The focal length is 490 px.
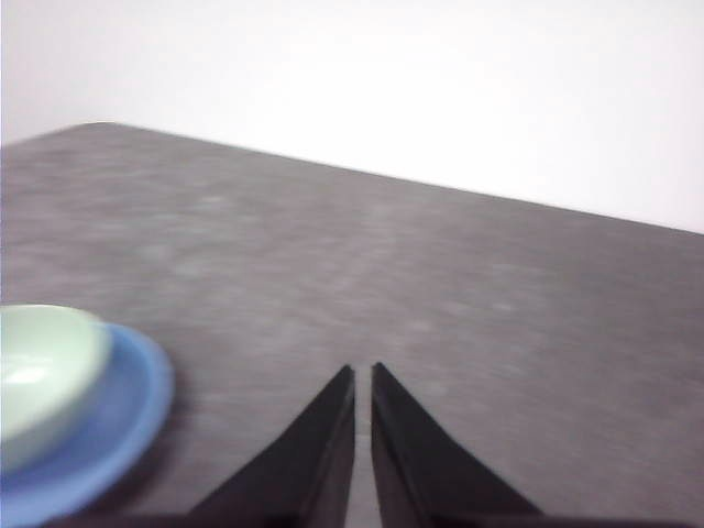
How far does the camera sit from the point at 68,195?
2.224 feet

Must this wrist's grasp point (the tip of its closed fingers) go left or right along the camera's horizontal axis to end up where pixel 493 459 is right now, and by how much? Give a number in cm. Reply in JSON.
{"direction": "right", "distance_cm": 8.9}

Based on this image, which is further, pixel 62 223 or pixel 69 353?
pixel 62 223

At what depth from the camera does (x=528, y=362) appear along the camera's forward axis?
1.401 ft

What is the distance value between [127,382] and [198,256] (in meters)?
0.209

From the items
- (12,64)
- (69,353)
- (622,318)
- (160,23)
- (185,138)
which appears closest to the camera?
(69,353)

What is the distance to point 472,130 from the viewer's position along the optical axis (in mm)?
715

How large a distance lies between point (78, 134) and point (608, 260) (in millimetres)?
899

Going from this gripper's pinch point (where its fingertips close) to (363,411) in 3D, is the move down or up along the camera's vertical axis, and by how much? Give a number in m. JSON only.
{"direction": "down", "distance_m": 0.081}

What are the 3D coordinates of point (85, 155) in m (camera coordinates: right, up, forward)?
(-0.448, 0.174, 0.810)

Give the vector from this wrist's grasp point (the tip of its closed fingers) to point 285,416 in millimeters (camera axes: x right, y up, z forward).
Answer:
(-56, -82, 238)

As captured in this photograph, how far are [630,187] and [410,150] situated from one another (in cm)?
30.8

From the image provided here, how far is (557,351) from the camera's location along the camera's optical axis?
1.445ft

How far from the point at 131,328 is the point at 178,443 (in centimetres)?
14.6

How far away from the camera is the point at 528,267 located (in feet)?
1.851

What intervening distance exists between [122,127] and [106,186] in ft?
1.026

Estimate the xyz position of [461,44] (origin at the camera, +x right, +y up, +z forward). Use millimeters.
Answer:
(135, 294, 670)

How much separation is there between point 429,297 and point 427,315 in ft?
0.102

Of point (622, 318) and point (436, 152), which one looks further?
point (436, 152)

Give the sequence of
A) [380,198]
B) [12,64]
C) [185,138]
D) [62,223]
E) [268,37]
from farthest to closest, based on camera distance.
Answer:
[12,64] > [185,138] > [268,37] > [380,198] > [62,223]

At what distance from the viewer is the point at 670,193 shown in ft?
2.128

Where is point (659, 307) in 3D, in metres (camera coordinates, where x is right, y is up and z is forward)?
(0.305, -0.046, 0.509)

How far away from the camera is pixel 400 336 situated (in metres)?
0.448

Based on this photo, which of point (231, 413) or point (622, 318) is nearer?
point (231, 413)

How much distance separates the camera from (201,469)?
32.0cm

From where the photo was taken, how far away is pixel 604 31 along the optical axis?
601mm

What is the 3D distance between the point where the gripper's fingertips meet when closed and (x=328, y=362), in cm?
29.6
